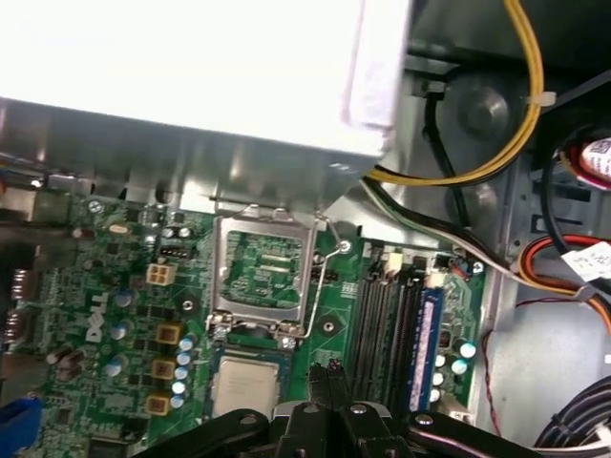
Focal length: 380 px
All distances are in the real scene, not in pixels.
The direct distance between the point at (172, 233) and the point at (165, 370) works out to 0.070 meters.
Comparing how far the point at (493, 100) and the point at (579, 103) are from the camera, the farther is the point at (493, 100).
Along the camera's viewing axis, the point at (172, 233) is 0.193 meters out.
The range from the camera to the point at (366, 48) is 0.060 meters.
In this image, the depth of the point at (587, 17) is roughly 0.158 meters.
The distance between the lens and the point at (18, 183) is 0.180 meters.
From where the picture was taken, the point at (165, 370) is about 0.191 meters away.
